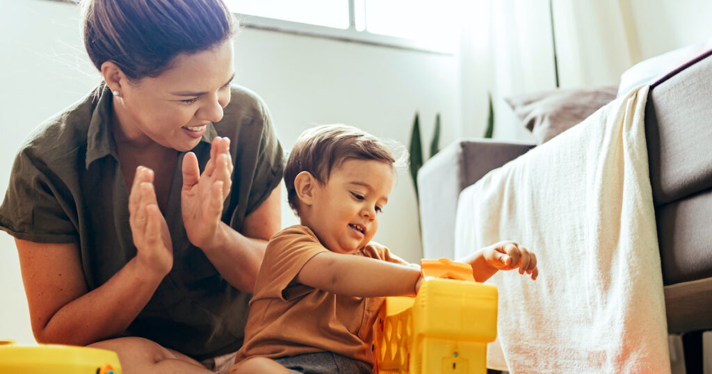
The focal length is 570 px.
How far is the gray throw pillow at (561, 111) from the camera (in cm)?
160.3
